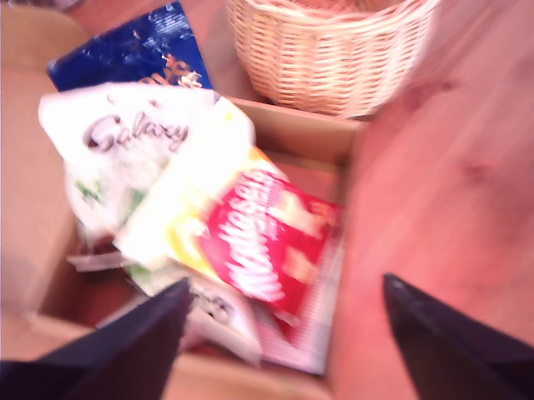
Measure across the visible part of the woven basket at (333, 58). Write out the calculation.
Real span ~ 15.7 cm
Opposite edges: (240, 59), (416, 59)
Span in the image = 416 - 240 = 176 px
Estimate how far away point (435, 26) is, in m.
0.440
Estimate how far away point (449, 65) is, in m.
0.416
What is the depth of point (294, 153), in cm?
36.5
